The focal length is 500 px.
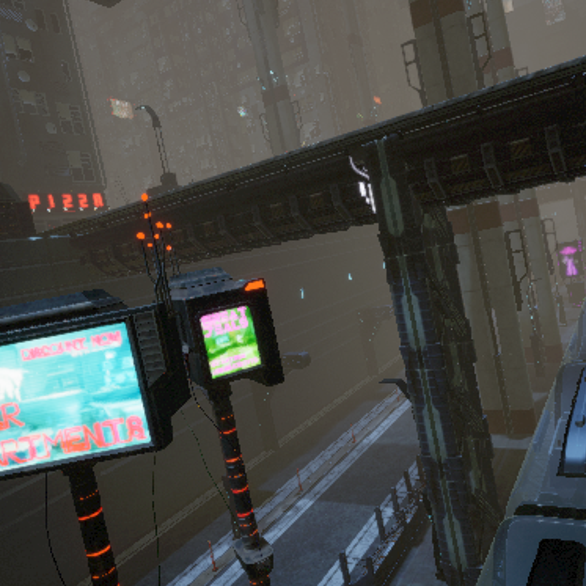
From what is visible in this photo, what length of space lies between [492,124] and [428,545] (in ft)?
41.2

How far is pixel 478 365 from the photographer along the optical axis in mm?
21758

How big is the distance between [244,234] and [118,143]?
70.2 m

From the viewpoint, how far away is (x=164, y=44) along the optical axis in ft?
227

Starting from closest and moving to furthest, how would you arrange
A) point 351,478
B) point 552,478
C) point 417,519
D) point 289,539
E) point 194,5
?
1. point 552,478
2. point 417,519
3. point 289,539
4. point 351,478
5. point 194,5

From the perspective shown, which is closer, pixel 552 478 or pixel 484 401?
pixel 552 478

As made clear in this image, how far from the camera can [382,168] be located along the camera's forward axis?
40.9 feet

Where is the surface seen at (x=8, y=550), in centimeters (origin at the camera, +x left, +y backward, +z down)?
(862, -1687, 790)

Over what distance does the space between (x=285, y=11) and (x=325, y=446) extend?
169ft

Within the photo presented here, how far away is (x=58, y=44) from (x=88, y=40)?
49833 mm

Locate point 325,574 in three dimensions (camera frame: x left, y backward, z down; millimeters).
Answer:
(-1092, -15450, 8441)

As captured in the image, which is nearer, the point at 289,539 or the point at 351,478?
the point at 289,539

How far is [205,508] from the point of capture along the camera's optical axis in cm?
2179

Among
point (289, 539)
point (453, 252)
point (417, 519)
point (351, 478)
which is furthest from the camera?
point (351, 478)

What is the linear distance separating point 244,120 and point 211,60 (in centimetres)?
786

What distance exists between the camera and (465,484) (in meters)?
12.8

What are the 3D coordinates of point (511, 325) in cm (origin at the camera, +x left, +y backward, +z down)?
(-939, -2063, 139)

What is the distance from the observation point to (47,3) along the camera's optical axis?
32485 mm

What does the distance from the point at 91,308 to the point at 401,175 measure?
867 cm

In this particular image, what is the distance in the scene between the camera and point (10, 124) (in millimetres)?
28375

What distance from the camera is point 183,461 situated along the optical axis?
22.7 meters

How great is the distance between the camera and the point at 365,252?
125 ft

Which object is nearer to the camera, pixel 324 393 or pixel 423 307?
pixel 423 307
